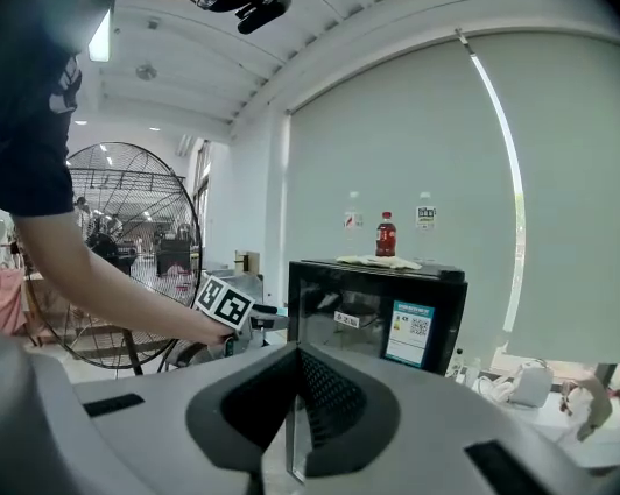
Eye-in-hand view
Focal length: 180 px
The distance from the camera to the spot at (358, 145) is 118.1 cm.
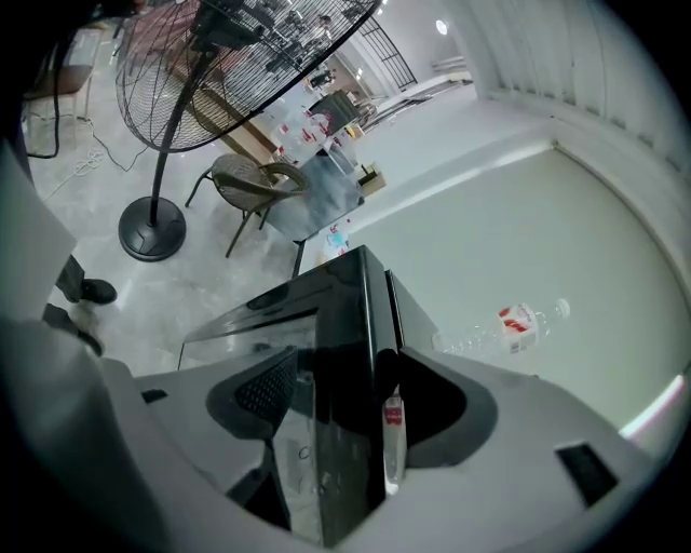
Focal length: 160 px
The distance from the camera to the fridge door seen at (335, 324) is 11.5 cm.
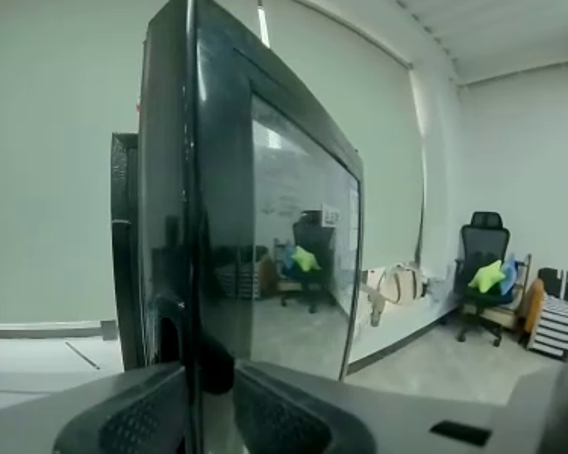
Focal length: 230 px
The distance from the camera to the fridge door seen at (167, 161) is 9.1 cm.
